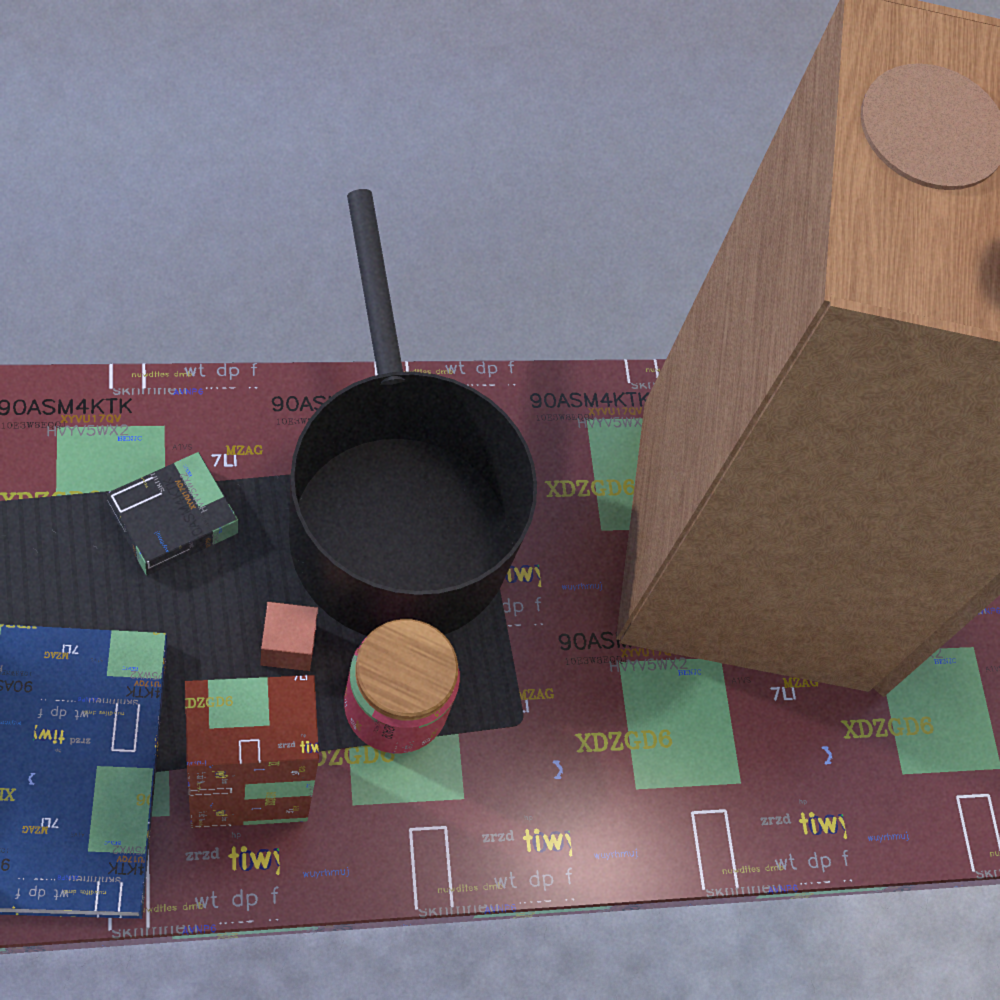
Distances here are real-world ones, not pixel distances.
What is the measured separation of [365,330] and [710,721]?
770 mm

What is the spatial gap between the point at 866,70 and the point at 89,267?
3.391 ft

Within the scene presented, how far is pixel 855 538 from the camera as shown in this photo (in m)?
1.177

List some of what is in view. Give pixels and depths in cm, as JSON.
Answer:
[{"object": "pot", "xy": [405, 483], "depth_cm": 144.6}, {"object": "box", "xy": [172, 513], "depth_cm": 137.4}]

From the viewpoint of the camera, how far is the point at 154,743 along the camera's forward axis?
1292 millimetres

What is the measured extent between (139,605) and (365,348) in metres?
0.711

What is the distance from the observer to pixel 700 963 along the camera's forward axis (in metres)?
2.130

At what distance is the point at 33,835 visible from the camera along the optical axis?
124.8cm

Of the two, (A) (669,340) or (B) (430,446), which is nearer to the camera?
(B) (430,446)

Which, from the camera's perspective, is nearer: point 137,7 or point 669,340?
point 137,7

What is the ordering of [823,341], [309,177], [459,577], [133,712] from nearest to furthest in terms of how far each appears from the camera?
[823,341] < [133,712] < [459,577] < [309,177]

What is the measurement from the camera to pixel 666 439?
1364 mm

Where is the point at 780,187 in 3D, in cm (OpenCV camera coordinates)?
(19.0, -21.1, 110.9)

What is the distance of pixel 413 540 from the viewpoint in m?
1.423

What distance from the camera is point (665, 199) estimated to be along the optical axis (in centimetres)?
178.0

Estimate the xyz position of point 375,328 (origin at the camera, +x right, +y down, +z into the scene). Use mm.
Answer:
(-104, -144, 1374)

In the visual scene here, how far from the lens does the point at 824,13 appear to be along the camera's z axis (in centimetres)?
152.9

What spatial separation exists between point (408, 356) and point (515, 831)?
0.842 metres
